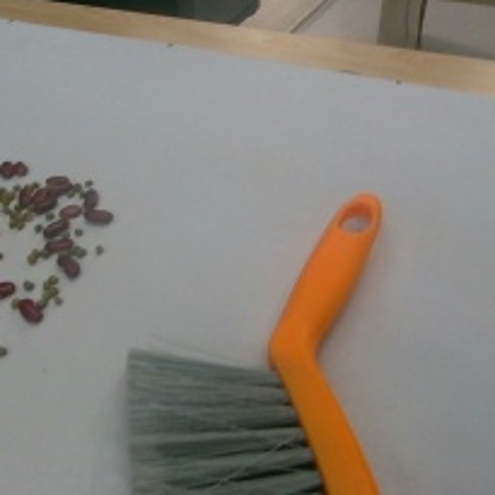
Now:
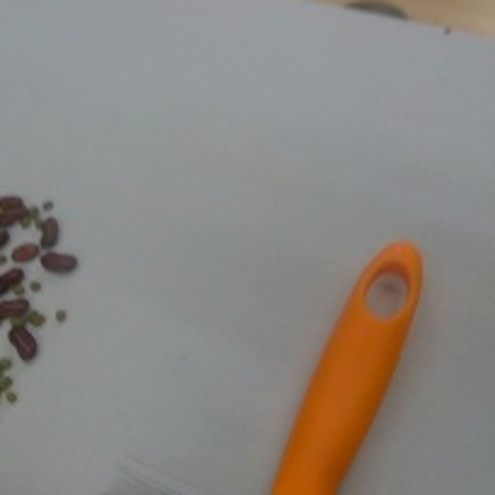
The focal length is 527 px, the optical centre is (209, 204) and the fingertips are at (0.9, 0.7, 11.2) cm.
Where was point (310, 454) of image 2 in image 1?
[299, 315]
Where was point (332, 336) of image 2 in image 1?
[314, 249]
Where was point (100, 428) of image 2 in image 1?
[130, 319]
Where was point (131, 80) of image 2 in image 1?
[155, 109]
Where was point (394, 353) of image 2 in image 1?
[363, 254]
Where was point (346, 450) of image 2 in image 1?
[328, 317]
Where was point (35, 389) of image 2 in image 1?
[76, 296]
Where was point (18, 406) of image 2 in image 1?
[62, 307]
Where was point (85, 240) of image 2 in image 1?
[119, 203]
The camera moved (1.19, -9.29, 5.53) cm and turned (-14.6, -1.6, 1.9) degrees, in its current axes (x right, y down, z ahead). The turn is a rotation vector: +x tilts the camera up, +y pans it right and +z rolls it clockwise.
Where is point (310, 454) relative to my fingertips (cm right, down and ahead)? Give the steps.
Same point in image 1: (299, 315)
Lens distortion: small
With the camera's turn undone = (299, 315) rotated by (14.6, 1.6, -1.9) degrees = (314, 176)
Shift in y = 176 - 454 = -278 px
Pixels from centre = 176 - 204 = -28 px
Depth = (focal length * move down - pixels from centre * move ahead) / shift = (527 * (-9.29) - (-28) * 5.53) / (-278) = (-4895.83 - (-154.84)) / (-278) = -4740.99 / (-278) = 17.1 cm
Right of the camera = (x - centre x) * depth / focal length = (310 - 209) * 17.1 / 527 = 3.3 cm
Down from the camera = (y - centre y) * depth / focal length = (454 - 204) * 17.1 / 527 = 8.1 cm
From the fingertips = (right, down, depth) - fingertips = (3.3, 8.1, 17.1) - (0.9, 0.7, 11.2) = (2.4, 7.4, 5.9) cm
Between the fingers? no
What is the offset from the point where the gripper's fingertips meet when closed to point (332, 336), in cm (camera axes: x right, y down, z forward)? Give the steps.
Same point in image 1: (314, 249)
Lens distortion: small
With the camera's turn undone = (314, 249) rotated by (14.6, 1.6, -1.9) degrees = (330, 110)
Shift in y = 110 - 336 = -226 px
Pixels from centre = 110 - 204 = -94 px
Depth = (focal length * move down - pixels from centre * move ahead) / shift = (527 * (-9.29) - (-94) * 5.53) / (-226) = (-4895.83 - (-519.82)) / (-226) = -4376.01 / (-226) = 19.4 cm
Right of the camera = (x - centre x) * depth / focal length = (332 - 209) * 19.4 / 527 = 4.5 cm
Down from the camera = (y - centre y) * depth / focal length = (336 - 204) * 19.4 / 527 = 4.9 cm
From the fingertips = (right, down, depth) - fingertips = (4.5, 4.9, 19.4) - (0.9, 0.7, 11.2) = (3.6, 4.2, 8.2) cm
Between the fingers? no
